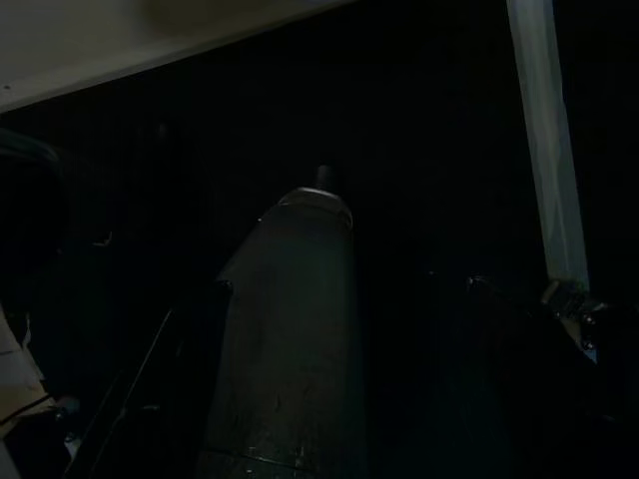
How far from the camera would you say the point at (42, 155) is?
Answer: roughly 28.6 centimetres
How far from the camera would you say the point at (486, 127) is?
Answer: roughly 56.2 centimetres
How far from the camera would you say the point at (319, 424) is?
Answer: roughly 9.8 centimetres
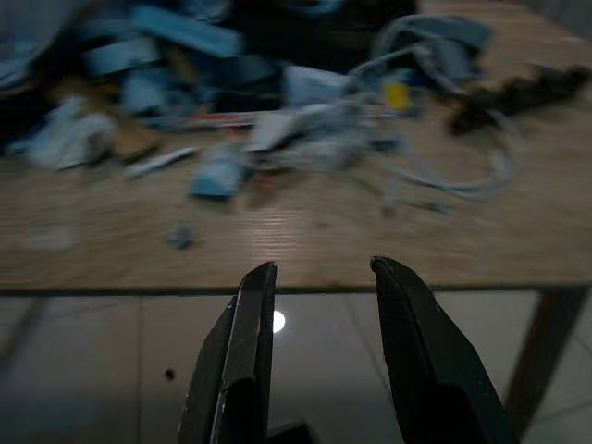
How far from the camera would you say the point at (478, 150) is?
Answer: roughly 34.1 centimetres
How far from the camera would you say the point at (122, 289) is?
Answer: roughly 22.6 centimetres
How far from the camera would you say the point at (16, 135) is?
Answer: roughly 31.9 centimetres
